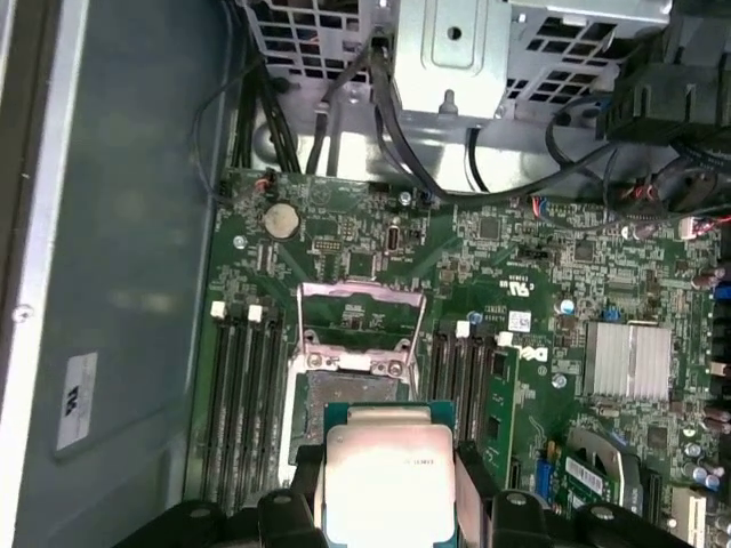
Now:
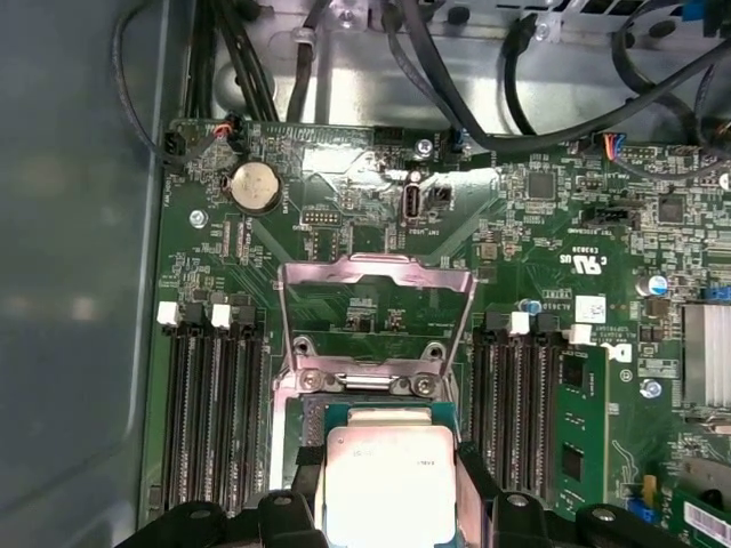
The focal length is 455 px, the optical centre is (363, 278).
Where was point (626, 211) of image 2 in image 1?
[547, 252]
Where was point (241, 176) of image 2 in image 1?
[272, 213]
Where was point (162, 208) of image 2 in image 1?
[214, 232]
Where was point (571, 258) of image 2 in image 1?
[508, 283]
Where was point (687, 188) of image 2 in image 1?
[596, 236]
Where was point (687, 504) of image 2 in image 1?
[568, 458]
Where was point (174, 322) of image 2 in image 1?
[222, 316]
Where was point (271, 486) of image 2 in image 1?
[283, 435]
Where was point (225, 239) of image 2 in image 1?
[258, 257]
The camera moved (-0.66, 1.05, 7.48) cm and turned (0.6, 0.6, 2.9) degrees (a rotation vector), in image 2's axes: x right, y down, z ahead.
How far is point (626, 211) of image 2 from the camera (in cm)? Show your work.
In image 1: (547, 252)
Lens distortion: small
Corrected for the turn = (547, 252) rotated by (-0.6, -0.6, -2.9) degrees = (540, 248)
Disparity in x = 540 - 626 = -86 px
Pixels from centre = 540 - 363 = 177 px
Depth = (focal length × move right - pixels from centre × move ahead) / disparity = (455 × (-0.66) - 177 × 7.48) / (-86) = (-300.3 - 1323.96) / (-86) = -1624.26 / (-86) = 18.9 cm
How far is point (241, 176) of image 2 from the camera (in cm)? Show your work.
In image 1: (272, 213)
Lens distortion: small
Corrected for the turn = (272, 213) rotated by (-0.6, -0.6, -2.9) degrees = (264, 223)
Disparity in y = 223 - 176 = 47 px
Pixels from centre = 223 - 278 = -55 px
Depth = (focal length × move down - pixels from centre × move ahead) / disparity = (455 × 1.05 - (-55) × 7.48) / 47 = (477.75 - (-411.4)) / 47 = 889.15 / 47 = 18.9 cm
